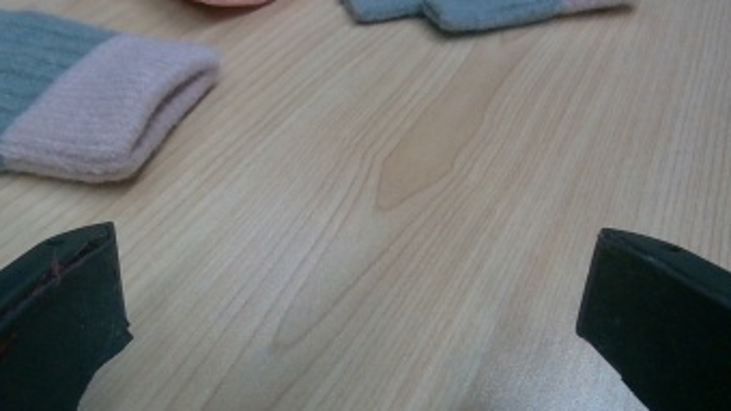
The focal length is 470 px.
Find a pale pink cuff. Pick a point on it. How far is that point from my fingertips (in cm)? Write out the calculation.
Where the fingertips would meet: pixel (347, 257), depth ≈ 11.4 cm
Pale pink cuff: pixel (87, 134), depth ≈ 16.2 cm
Ahead = object depth − fingertip depth = 16.2 − 11.4 = 4.8 cm
Right of the fingertips ≈ -8.6 cm
Down from the fingertips ≈ -3.9 cm
Total distance = √(ahead² + right² + down²) = √(4.8² + (-8.6)² + (-3.9)²) = 10.6 cm
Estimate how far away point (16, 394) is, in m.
0.061
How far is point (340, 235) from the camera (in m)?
0.150
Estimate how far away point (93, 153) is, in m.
0.158
